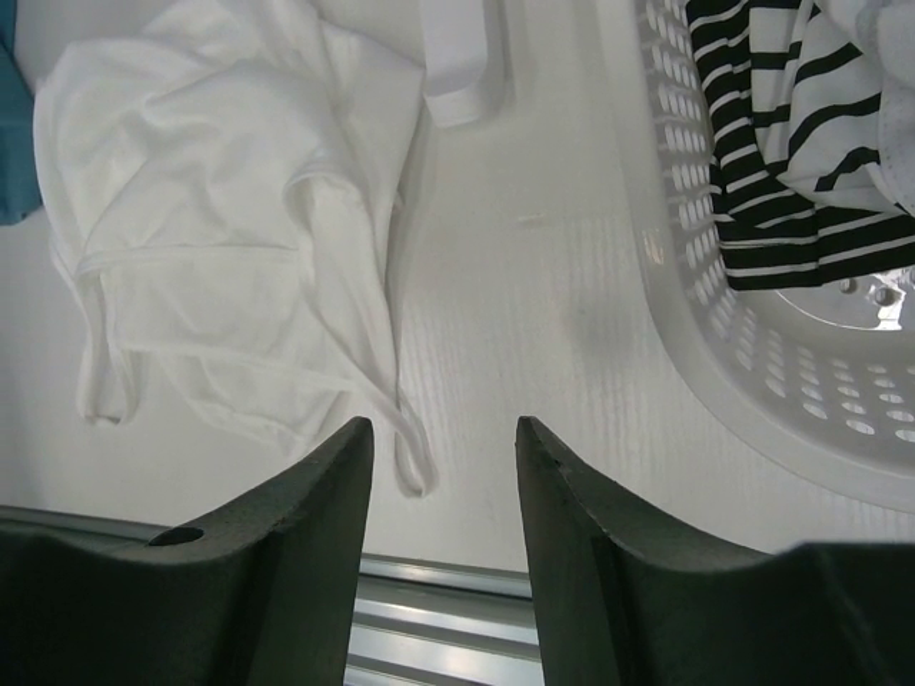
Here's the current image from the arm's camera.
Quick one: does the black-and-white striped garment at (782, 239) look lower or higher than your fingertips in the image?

In the image, the black-and-white striped garment at (782, 239) appears higher than the fingertips.

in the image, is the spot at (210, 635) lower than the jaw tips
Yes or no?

Yes.

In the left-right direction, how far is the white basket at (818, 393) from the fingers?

Roughly 11.3 cm to the right for the white basket at (818, 393).

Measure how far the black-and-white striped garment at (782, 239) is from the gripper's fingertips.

Around 13.3 cm to the black-and-white striped garment at (782, 239).

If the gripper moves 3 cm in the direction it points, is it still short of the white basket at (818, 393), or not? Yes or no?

No.

